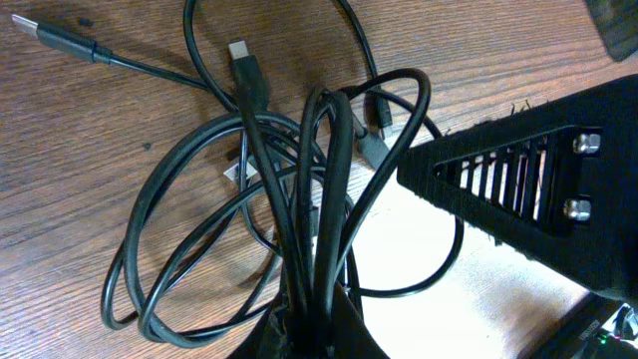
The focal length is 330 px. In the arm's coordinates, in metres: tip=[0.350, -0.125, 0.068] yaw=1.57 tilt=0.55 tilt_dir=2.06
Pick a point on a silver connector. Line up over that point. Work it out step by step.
Silver connector: pixel (27, 26)
Where the gripper would land: (244, 218)
Gap right in the image: about -0.072 m
Gap up in the image: about 0.081 m
Image right, in the arm's axes = (cos(yaw), sin(yaw)) = (cos(1.57), sin(1.57)) = (0.001, 1.000)
Image up, in the arm's axes = (-sin(yaw), cos(yaw)) = (-1.000, 0.001)
Move = gap right * image right + gap up * image up = -0.072 * (0.001, 1.000) + 0.081 * (-1.000, 0.001) = (-0.081, -0.072) m
Goal = tip + move = (0.350, -0.125) + (-0.081, -0.072) = (0.269, -0.197) m
Distance to move = sqrt((-0.081)^2 + (-0.072)^2) = 0.108 m
Lined up before the move (within 0.02 m)? 0.108 >= 0.02, so no
